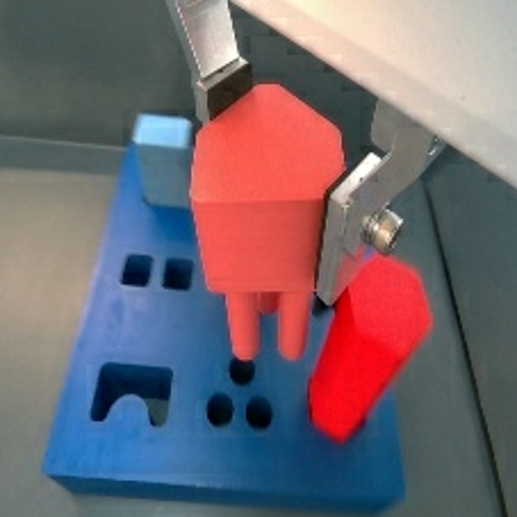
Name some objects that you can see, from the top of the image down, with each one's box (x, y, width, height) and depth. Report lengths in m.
light blue block: [132, 114, 62, 93], 0.271 m
blue board with holes: [43, 146, 360, 364], 0.288 m

